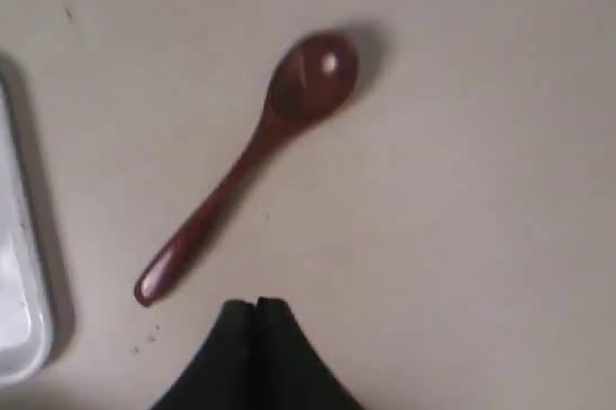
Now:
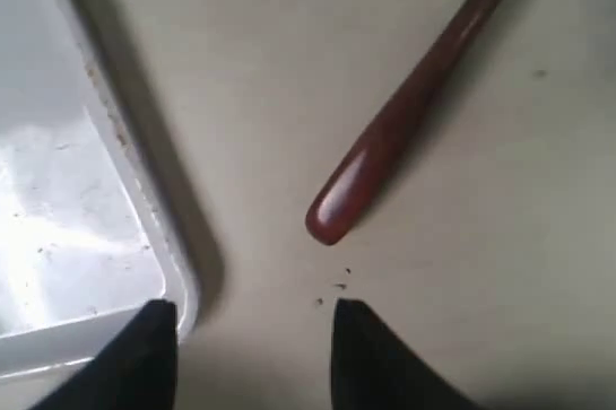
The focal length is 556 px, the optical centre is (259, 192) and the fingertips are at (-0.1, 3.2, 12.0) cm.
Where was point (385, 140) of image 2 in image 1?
[184, 243]
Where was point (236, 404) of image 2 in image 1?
out of view
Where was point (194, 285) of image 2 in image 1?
[51, 330]
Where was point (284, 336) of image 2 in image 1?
[108, 374]
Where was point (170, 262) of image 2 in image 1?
[36, 312]
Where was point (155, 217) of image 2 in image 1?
[34, 279]
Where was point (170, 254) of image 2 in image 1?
[38, 306]
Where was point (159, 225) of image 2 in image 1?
[35, 284]
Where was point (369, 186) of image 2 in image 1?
[172, 270]
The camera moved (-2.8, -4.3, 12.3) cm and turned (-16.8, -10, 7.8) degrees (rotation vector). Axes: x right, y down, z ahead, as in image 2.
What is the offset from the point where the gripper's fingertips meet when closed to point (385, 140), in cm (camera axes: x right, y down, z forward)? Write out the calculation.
Match in image 1: (184, 243)
Lens distortion: small
Corrected for the turn = (184, 243) rotated by (16.8, 10, -7.8) degrees = (278, 82)
Shift in x = 278 - 385 = -107 px
Pixels from centre = 278 - 259 = 19 px
Depth = (focal length · move right - pixels from centre · move ahead) / shift = (556 · (-2.8) - 19 · 12.3) / (-107) = (-1556.8 - 233.7) / (-107) = -1790.5 / (-107) = 16.7 cm
Right of the camera = (x - centre x) · depth / focal length = (385 - 259) · 16.7 / 556 = 3.8 cm
Down from the camera = (y - centre y) · depth / focal length = (140 - 192) · 16.7 / 556 = -1.6 cm
From the fingertips = (right, down, depth) - fingertips = (3.8, -1.6, 16.7) - (-0.1, 3.2, 12.0) = (3.9, -4.8, 4.7) cm
Between the fingers? no
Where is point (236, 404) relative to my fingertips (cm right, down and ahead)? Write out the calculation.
Match in image 1: out of view, so can't triangulate
Depth by eye ≈ 23.2 cm
Right of the camera = (x - centre x) · depth / focal length = (236 - 259) · 23.2 / 556 = -1.0 cm
Down from the camera = (y - centre y) · depth / focal length = (404 - 192) · 23.2 / 556 = 8.8 cm
From the fingertips = (right, down, depth) - fingertips = (-1.0, 8.8, 23.2) - (-0.1, 3.2, 12.0) = (-0.9, 5.6, 11.2) cm
Between the fingers? no
